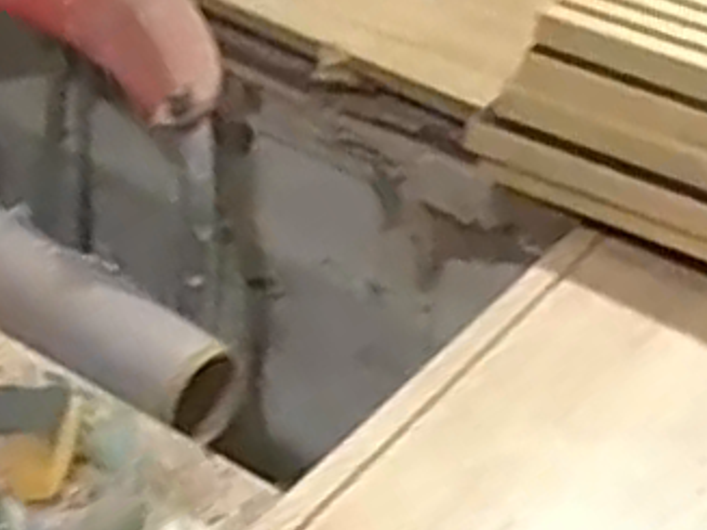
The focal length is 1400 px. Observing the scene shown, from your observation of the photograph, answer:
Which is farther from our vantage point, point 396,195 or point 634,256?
point 396,195

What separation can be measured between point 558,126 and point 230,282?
41.4 centimetres

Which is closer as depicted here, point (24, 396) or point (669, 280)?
point (24, 396)

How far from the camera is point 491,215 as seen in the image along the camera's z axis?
3.425 feet

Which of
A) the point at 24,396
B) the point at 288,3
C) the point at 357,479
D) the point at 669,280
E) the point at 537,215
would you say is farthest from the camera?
the point at 288,3

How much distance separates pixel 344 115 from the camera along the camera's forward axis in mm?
1078

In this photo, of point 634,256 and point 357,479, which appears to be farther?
point 634,256

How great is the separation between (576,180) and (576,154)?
0.66 inches

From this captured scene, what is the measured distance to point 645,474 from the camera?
0.754 meters

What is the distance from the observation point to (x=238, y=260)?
1.242 meters

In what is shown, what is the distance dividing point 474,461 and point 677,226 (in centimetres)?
25.3

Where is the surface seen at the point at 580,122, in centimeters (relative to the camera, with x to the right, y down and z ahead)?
(14.6, -9.1, 92.4)

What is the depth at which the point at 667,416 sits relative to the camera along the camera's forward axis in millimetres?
801

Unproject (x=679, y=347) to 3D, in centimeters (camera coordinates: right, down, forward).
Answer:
(19.4, 5.0, 85.0)

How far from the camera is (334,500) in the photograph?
69.6 centimetres

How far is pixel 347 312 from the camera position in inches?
46.06

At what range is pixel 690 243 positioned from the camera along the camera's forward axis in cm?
91.0

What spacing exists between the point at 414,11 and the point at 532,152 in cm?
27.0

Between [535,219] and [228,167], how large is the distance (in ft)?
0.947

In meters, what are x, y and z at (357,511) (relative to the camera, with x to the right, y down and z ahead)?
(0.002, 0.123, 0.692)

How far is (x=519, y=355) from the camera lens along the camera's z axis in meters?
0.822

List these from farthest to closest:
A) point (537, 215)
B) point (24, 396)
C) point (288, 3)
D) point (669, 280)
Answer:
point (288, 3) → point (537, 215) → point (669, 280) → point (24, 396)

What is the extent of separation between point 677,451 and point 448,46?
0.476 meters
